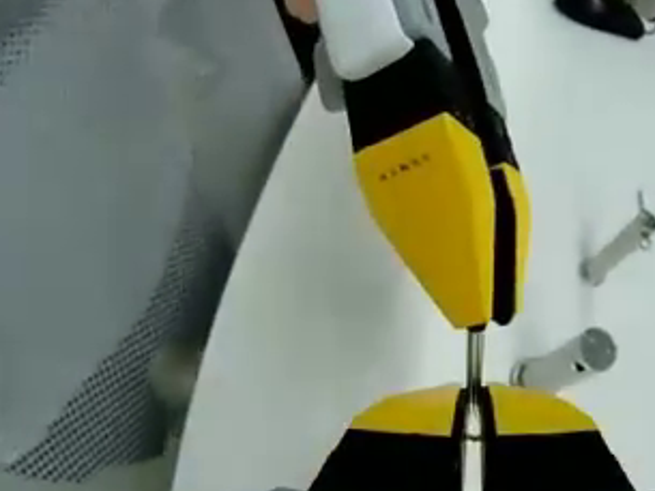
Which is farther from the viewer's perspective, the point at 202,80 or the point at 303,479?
the point at 202,80

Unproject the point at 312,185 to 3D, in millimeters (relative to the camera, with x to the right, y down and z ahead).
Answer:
(-9, -34, 263)

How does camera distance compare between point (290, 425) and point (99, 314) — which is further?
point (99, 314)

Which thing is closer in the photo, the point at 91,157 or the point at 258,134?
the point at 91,157

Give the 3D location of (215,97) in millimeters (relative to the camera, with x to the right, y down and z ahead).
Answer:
(-69, -82, 250)

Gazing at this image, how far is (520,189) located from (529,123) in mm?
197

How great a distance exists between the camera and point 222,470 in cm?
19.0

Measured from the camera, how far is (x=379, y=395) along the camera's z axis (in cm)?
20.8

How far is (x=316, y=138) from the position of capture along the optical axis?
0.916 feet

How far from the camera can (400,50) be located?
9.9 centimetres

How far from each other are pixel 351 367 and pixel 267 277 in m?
0.062

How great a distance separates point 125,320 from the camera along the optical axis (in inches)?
9.30

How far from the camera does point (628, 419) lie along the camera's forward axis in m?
0.197

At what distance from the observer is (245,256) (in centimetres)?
24.1

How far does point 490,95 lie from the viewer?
0.457ft

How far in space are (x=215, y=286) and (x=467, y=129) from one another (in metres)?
0.228

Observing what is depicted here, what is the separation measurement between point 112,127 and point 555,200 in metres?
0.264
